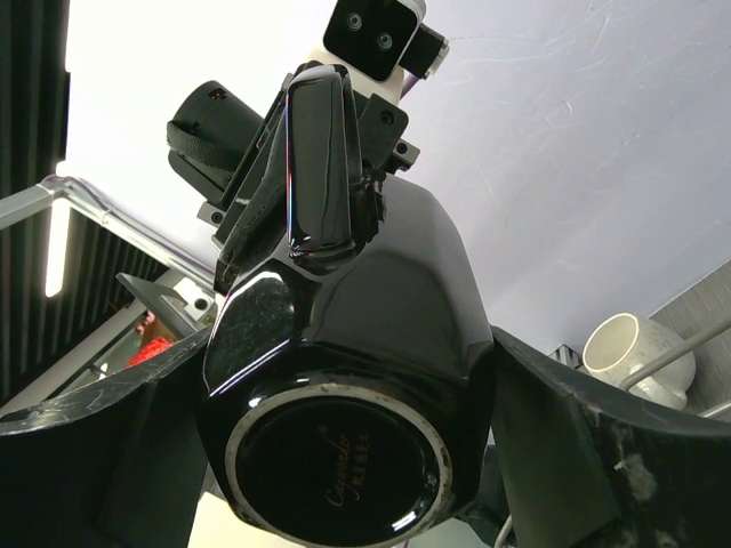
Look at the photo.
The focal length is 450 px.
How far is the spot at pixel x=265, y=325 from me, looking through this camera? 9.5 centimeters.
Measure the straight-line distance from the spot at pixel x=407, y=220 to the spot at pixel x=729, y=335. 51.2 centimeters.
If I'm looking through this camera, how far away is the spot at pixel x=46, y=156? 234.0 centimeters.
